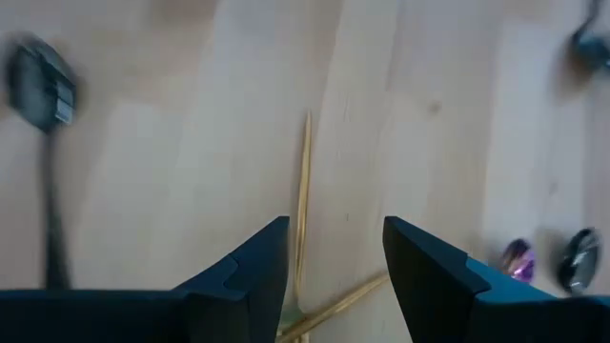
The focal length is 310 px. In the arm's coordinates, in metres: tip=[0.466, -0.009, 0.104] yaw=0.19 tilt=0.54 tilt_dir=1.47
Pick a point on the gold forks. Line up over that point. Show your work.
Gold forks: pixel (303, 219)
Where the gripper would land: (297, 228)
Offset right in the picture ≈ 0.004 m
Offset up in the picture ≈ 0.006 m
Picture right, in the arm's axes = (cos(yaw), sin(yaw)) = (cos(0.19), sin(0.19)) = (0.982, 0.189)
Picture up, in the arm's axes = (-sin(yaw), cos(yaw)) = (-0.189, 0.982)
Move = offset right * picture right + offset up * picture up = 0.004 * (0.982, 0.189) + 0.006 * (-0.189, 0.982) = (0.003, 0.007) m
New position = tip + move = (0.466, -0.009) + (0.003, 0.007) = (0.469, -0.002) m
Length of the move = sqrt(0.003^2 + 0.007^2) = 0.008 m
Lined up already (within 0.02 m)? 0.008 < 0.02, so yes
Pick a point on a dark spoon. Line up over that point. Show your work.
Dark spoon: pixel (41, 90)
Where the gripper would land: (297, 228)
Offset right in the picture ≈ -0.163 m
Offset up in the picture ≈ 0.085 m
Picture right, in the arm's axes = (cos(yaw), sin(yaw)) = (cos(0.19), sin(0.19)) = (0.982, 0.189)
Picture up, in the arm's axes = (-sin(yaw), cos(yaw)) = (-0.189, 0.982)
Move = offset right * picture right + offset up * picture up = -0.163 * (0.982, 0.189) + 0.085 * (-0.189, 0.982) = (-0.176, 0.053) m
New position = tip + move = (0.466, -0.009) + (-0.176, 0.053) = (0.290, 0.044) m
Length of the move = sqrt((-0.176)^2 + 0.053^2) = 0.184 m
Lined up already (within 0.02 m)? 0.184 >= 0.02, so no
